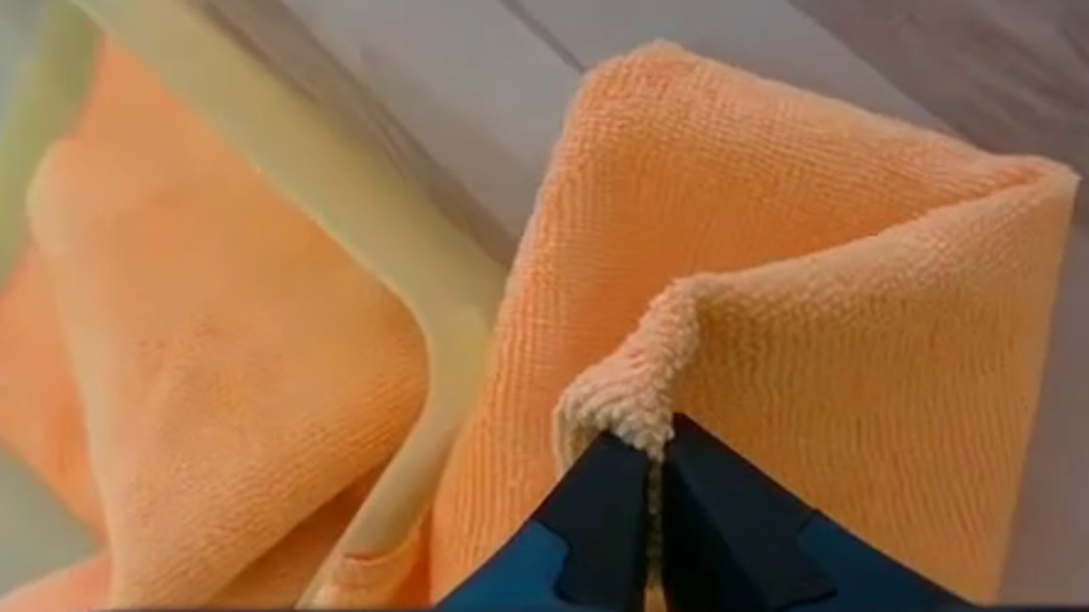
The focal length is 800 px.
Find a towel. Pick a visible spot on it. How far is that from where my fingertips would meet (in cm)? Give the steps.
Where the fingertips would meet: pixel (644, 452), depth: about 11.0 cm
Towel: pixel (755, 306), depth: about 11.6 cm
Forward = object depth - fingertip depth = 11.6 - 11.0 = 0.6 cm
Right of the fingertips: about 1.7 cm
Down from the fingertips: about -2.0 cm
Straight-line distance = sqrt(forward^2 + right^2 + down^2) = sqrt(0.6^2 + 1.7^2 + (-2.0)^2) = 2.7 cm
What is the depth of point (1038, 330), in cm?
13.9
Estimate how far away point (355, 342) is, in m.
0.194
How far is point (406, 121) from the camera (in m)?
0.225
